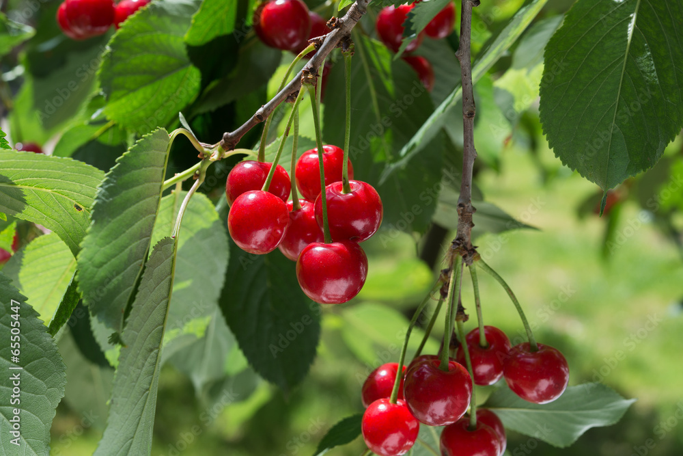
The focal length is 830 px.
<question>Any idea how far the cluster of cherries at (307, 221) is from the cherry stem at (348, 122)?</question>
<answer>3.4 cm</answer>
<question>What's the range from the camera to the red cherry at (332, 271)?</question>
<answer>24.1 cm</answer>
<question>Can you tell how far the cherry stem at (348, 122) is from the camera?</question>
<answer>25.0 cm</answer>
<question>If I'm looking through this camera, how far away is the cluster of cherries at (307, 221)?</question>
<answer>26.1 cm</answer>
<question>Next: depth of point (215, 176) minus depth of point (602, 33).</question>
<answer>7.3 cm</answer>
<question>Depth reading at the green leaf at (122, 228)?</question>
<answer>24.3 cm</answer>
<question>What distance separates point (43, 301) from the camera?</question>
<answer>28.1 cm</answer>
